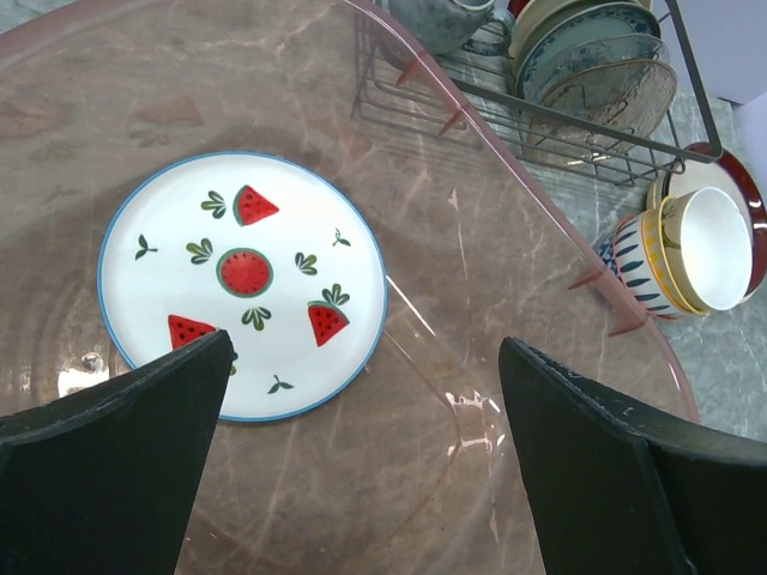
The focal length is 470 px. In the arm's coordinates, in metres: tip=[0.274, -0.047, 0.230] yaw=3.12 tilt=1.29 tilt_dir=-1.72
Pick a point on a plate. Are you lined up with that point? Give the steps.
Plate: pixel (237, 242)
Going straight down, the gripper lands at: (253, 415)
Offset right in the image ≈ -0.027 m
Offset up in the image ≈ 0.126 m
Image right, in the arm's axes = (cos(yaw), sin(yaw)) = (cos(3.12), sin(3.12)) = (-1.000, 0.022)
Image up, in the arm's axes = (-sin(yaw), cos(yaw)) = (-0.022, -1.000)
Move = offset right × image right + offset up × image up = -0.027 × (-1.000, 0.022) + 0.126 × (-0.022, -1.000) = (0.024, -0.127) m
Target = tip + move = (0.274, -0.047) + (0.024, -0.127) = (0.298, -0.174) m
Length of the move = √(0.024² + (-0.127)²) = 0.129 m
Lined up (within 0.02 m)? 0.129 ≥ 0.02, so no
